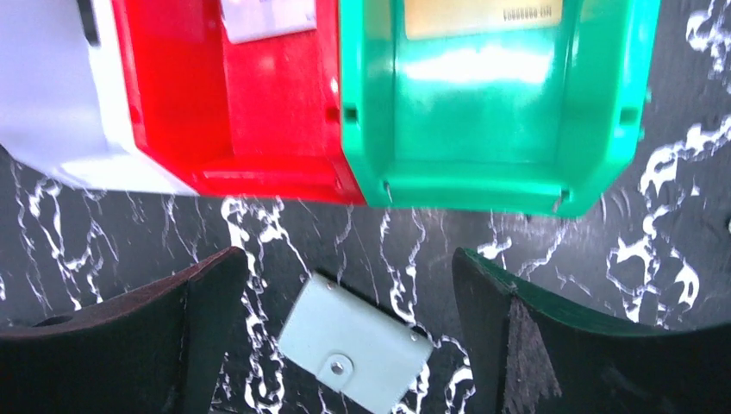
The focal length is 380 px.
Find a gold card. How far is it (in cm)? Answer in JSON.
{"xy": [503, 16], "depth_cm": 21.0}
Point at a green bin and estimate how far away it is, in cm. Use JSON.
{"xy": [493, 86], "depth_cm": 22.1}
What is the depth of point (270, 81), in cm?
25.4
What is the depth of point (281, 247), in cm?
29.4
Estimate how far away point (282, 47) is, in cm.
24.6
